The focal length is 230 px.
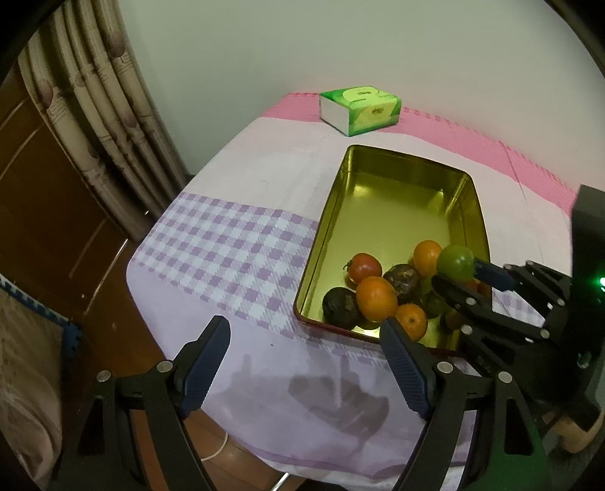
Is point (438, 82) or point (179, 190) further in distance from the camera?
point (179, 190)

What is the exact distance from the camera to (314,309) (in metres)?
0.22

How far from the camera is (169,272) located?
0.853ft

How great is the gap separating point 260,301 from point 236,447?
0.70 metres

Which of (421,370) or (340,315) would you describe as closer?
(421,370)

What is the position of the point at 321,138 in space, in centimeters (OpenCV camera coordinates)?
(3.3, -19.0, 38.2)

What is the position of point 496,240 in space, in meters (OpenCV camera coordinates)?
(0.267, -0.010, 0.240)

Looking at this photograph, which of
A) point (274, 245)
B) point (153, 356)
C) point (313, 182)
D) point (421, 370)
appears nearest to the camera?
point (421, 370)

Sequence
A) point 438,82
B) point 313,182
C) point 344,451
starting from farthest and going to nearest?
point 438,82 → point 313,182 → point 344,451

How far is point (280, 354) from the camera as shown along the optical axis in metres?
0.20

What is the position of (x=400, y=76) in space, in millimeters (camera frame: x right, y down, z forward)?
(222, -390, 392)

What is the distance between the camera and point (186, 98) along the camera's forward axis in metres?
0.67

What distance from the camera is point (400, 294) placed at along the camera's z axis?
20.0 centimetres

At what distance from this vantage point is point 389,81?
41.6 centimetres

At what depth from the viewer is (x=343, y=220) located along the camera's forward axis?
275 millimetres

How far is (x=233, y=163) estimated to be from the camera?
1.192 feet

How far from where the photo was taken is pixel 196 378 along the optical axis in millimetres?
70

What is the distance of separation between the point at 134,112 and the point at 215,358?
3.545ft

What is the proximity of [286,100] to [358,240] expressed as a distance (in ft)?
1.46

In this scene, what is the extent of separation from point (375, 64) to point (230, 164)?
0.40 metres

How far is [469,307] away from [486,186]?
1.006 ft

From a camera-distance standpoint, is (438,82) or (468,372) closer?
(468,372)

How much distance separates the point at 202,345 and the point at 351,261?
163 mm
